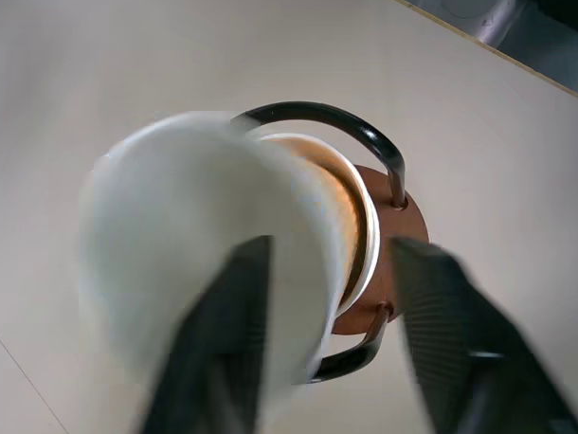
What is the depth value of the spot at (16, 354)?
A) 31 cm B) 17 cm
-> A
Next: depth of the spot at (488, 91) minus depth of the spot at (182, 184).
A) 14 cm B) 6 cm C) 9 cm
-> C
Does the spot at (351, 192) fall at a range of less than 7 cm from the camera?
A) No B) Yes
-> A
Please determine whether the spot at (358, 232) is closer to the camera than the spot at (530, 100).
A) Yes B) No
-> A
